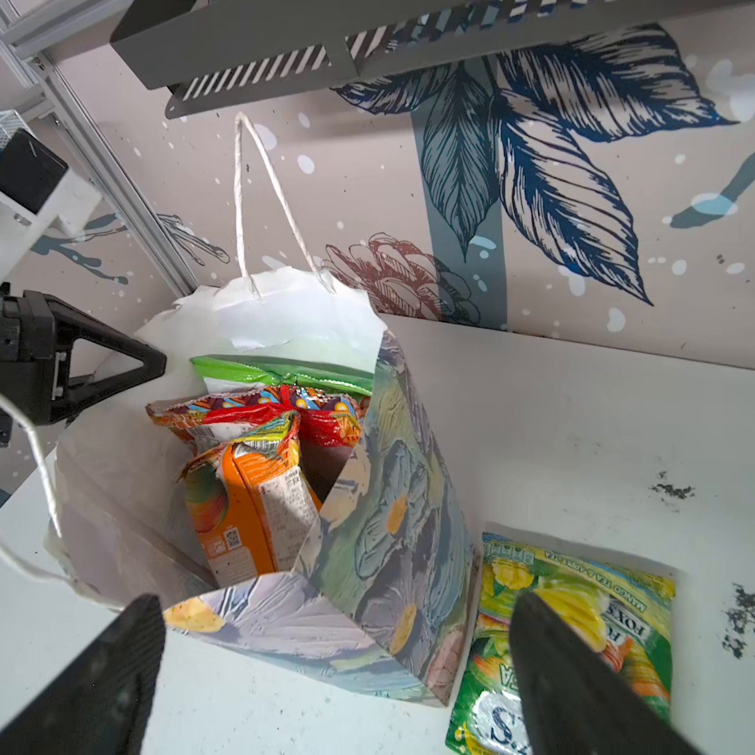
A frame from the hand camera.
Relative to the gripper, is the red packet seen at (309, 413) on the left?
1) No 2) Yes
2) Yes
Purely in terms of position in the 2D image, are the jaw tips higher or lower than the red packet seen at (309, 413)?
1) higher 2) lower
2) lower
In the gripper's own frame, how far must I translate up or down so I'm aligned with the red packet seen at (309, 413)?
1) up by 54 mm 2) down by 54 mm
2) down by 54 mm
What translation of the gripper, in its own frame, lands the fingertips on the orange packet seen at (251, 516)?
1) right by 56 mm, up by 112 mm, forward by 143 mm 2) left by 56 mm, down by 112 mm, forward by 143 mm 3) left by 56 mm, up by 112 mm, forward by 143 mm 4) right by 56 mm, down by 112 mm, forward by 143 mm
2) left by 56 mm, down by 112 mm, forward by 143 mm
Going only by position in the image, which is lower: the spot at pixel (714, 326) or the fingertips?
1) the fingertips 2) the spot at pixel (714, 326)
1) the fingertips
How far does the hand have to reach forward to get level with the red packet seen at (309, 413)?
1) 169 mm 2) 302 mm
1) 169 mm
